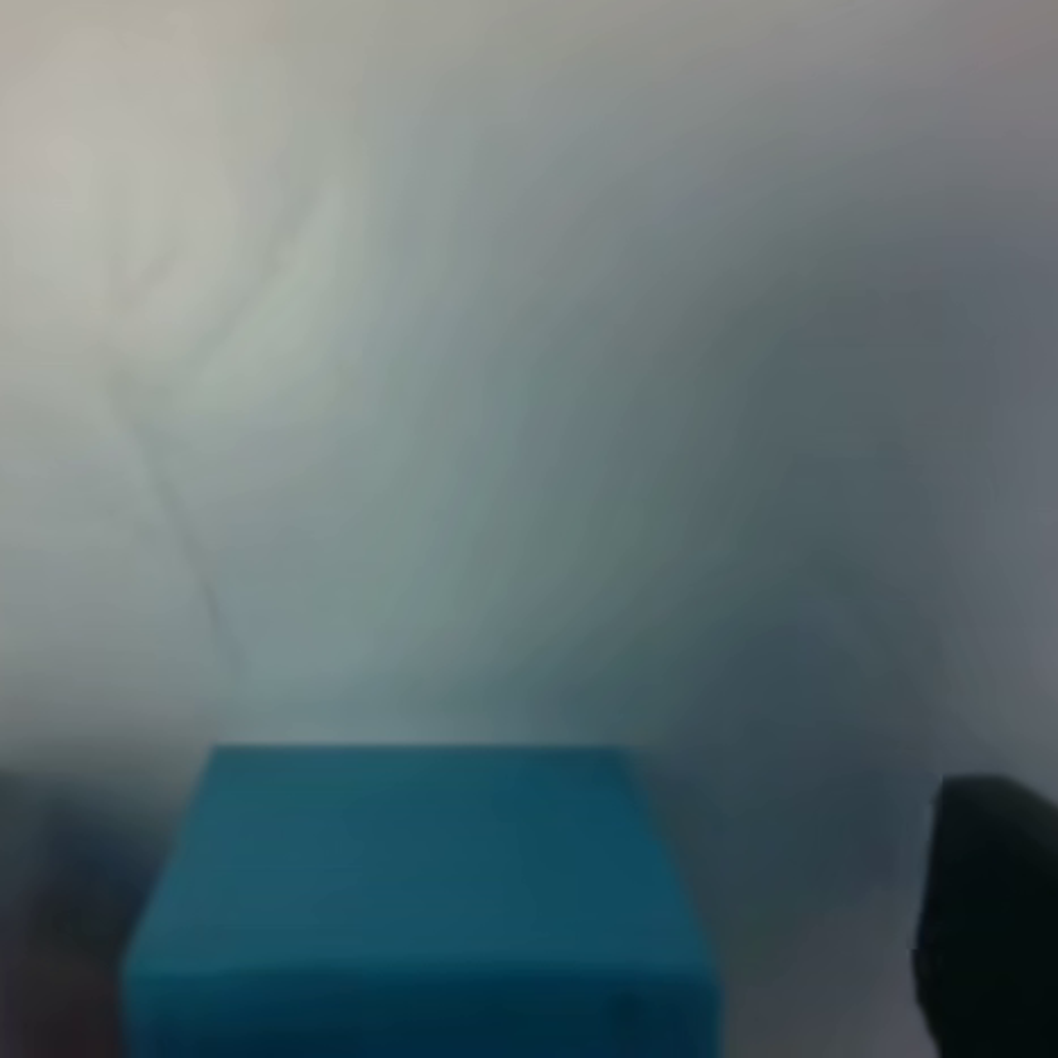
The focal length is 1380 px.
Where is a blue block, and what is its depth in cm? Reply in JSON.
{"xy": [420, 898], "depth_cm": 10.3}
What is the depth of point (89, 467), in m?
0.127
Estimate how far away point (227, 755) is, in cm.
12.9
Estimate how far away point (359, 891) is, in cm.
10.4
